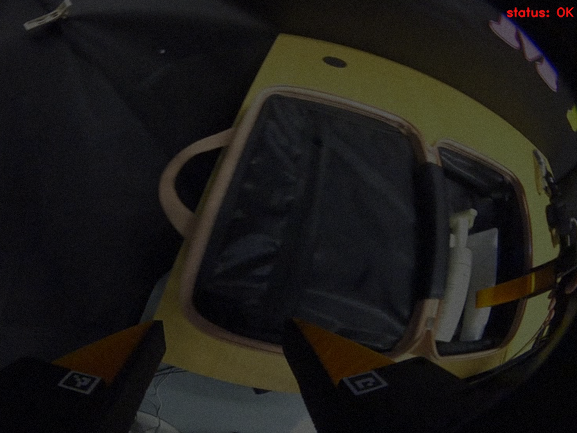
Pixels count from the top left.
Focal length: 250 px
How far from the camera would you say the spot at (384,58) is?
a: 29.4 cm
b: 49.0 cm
b

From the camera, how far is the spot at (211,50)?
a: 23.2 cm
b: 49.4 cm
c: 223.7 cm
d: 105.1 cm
b

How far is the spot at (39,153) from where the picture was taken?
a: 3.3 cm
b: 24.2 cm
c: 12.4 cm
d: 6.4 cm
b

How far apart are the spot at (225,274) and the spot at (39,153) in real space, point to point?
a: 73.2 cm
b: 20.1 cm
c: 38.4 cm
c

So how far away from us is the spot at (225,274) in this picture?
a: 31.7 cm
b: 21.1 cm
b

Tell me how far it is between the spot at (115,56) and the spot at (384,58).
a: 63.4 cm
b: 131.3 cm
a

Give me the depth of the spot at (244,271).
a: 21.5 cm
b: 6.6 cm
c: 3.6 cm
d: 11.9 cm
a

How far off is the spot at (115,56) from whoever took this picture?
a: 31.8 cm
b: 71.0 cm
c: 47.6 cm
a

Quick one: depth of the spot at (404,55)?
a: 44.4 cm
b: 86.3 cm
a

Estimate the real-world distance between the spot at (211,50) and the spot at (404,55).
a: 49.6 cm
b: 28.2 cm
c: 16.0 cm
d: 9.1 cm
a

